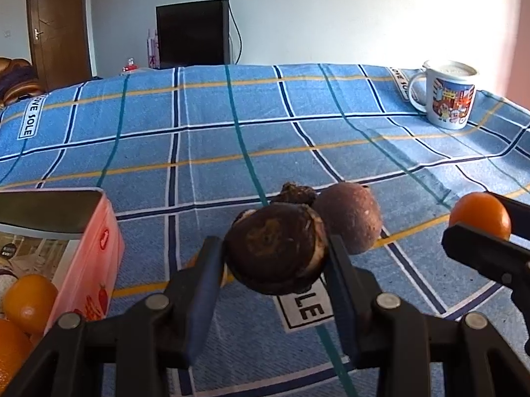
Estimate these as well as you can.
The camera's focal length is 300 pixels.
If the dark brown wrinkled round fruit located at (276,248) marks the destination, how far should the mug located at (449,96) travel left/right, up/down and forward/back as the camera sees it?
Options: 269 millimeters left, then 138 millimeters down, then 289 millimeters back | 269 millimeters right, then 138 millimeters up, then 289 millimeters back | 269 millimeters left, then 138 millimeters up, then 289 millimeters back | 269 millimeters right, then 138 millimeters down, then 289 millimeters back
=> 269 millimeters left, then 138 millimeters down, then 289 millimeters back
For grasp planning: is the width of the dark brown wrinkled round fruit located at (276,248) less than 70 millimeters?
Options: No | Yes
=> Yes
